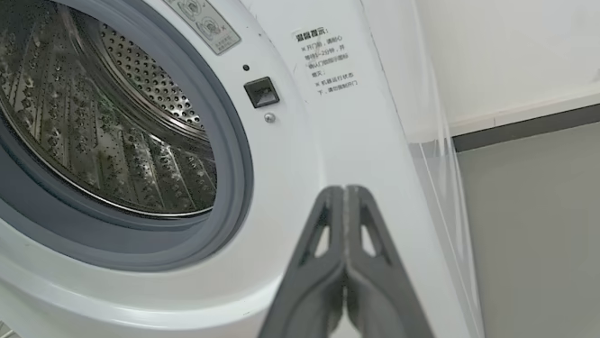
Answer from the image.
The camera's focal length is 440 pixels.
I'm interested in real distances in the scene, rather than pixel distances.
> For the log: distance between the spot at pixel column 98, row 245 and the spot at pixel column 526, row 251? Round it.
approx. 0.64 m
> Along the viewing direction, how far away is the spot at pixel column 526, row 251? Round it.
approx. 0.71 m
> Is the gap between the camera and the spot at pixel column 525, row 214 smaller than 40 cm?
nope
